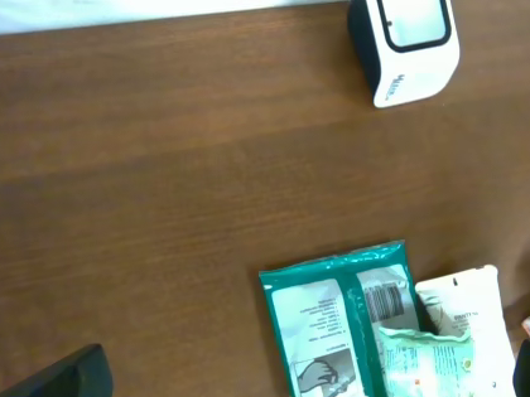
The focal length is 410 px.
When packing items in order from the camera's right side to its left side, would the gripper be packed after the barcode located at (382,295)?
yes

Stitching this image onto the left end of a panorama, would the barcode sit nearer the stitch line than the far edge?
yes

